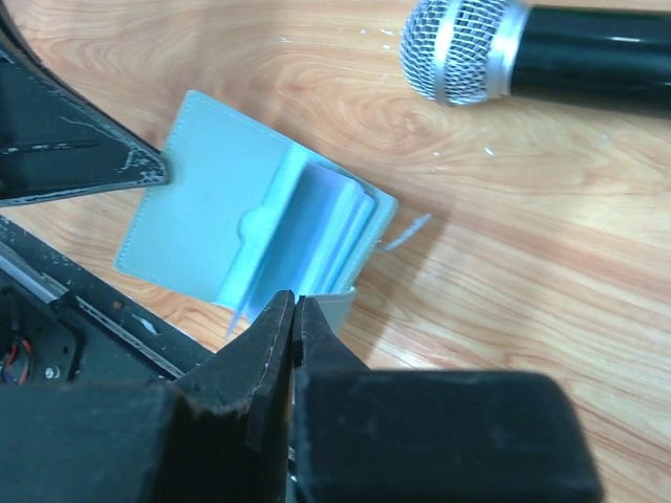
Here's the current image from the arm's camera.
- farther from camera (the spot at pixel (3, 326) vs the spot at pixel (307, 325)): spot at pixel (3, 326)
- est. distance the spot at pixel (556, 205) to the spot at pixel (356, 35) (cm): 14
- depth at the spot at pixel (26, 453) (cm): 3
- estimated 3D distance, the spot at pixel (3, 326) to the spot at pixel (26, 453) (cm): 41
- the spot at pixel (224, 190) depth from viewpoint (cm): 21
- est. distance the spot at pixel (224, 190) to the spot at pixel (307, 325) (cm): 11
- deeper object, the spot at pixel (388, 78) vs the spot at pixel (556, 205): spot at pixel (388, 78)
